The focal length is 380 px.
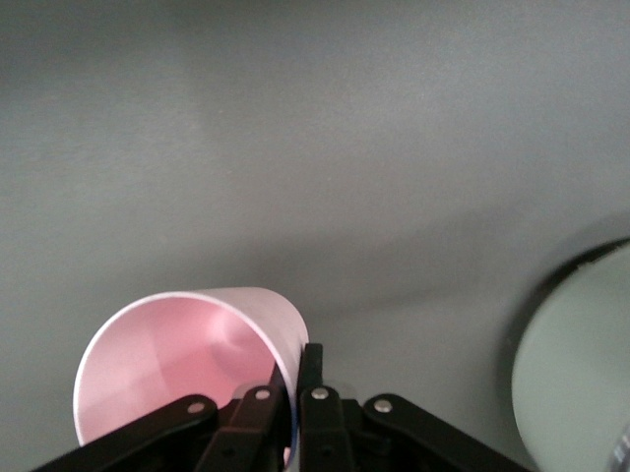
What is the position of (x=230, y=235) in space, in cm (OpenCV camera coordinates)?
(-7.2, -0.2, 31.7)

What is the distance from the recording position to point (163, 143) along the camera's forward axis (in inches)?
11.87

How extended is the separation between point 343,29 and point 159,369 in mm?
253

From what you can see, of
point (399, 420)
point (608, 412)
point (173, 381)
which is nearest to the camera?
point (399, 420)

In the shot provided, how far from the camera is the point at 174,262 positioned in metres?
0.33

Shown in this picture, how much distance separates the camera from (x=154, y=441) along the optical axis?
9.8 cm

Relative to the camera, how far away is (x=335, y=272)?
32.0 centimetres

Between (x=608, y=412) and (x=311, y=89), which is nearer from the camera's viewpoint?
(x=608, y=412)

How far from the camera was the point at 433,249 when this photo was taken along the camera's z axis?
1.024 feet

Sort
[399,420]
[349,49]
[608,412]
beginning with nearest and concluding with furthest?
1. [399,420]
2. [608,412]
3. [349,49]

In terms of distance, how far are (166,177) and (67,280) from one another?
0.13 m

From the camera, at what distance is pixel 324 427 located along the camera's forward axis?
0.10 m

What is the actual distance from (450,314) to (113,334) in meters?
0.26

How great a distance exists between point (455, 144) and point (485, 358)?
188 mm

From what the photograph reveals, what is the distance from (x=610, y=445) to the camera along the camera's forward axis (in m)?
0.21

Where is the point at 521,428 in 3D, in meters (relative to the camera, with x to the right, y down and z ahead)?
(0.168, 0.158, 0.311)

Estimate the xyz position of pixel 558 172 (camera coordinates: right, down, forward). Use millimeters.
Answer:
(187, -50, 293)

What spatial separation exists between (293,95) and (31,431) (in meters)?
0.41

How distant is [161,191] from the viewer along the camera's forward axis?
1.020 feet

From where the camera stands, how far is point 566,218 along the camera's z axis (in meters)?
0.30

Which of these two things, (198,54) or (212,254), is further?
(212,254)

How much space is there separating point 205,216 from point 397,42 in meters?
0.20

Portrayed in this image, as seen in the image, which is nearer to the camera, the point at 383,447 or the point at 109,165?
the point at 383,447
